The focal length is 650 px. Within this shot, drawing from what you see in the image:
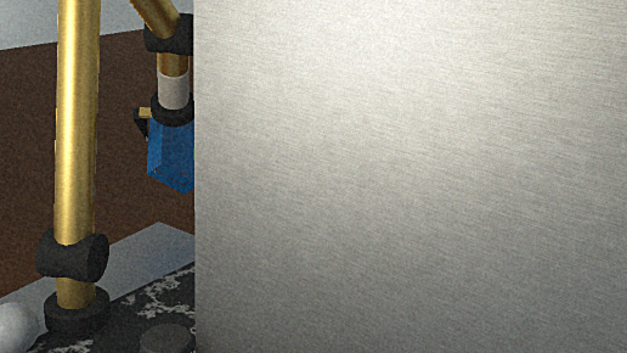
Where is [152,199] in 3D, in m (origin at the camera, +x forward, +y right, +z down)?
(2.719, -0.675, 0.093)

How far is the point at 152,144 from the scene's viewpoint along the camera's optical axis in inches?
46.53

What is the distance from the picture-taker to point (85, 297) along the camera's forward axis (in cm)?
88.0

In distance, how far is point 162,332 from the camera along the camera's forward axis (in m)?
0.72

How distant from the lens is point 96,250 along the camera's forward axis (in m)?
0.86

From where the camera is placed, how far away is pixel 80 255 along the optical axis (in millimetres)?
840

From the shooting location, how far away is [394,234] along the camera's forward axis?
0.51 metres

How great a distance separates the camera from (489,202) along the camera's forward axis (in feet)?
1.49

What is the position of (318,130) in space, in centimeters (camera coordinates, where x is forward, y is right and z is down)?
(52.9, 0.4, -3.7)

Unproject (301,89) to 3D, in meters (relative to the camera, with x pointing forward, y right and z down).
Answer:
(0.528, -0.010, -0.071)

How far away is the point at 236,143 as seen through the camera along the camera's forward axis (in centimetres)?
59.3

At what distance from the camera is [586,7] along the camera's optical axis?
37.9 cm

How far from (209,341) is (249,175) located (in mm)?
212
